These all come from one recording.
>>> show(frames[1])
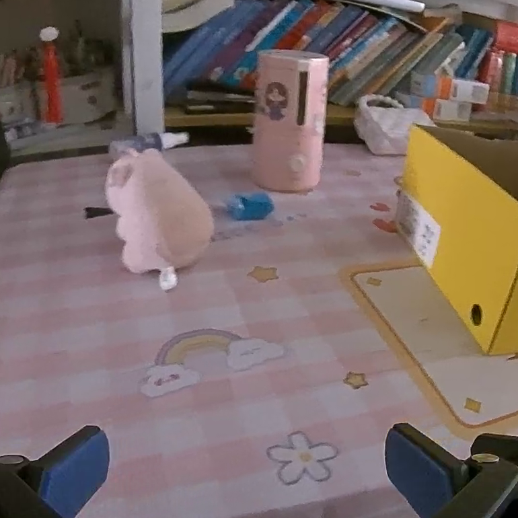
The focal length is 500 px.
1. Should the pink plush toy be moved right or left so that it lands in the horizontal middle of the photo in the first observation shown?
Right.
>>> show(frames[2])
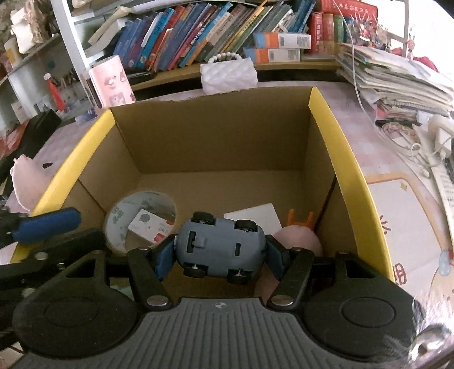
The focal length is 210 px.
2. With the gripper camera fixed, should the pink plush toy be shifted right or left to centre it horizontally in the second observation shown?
Left.
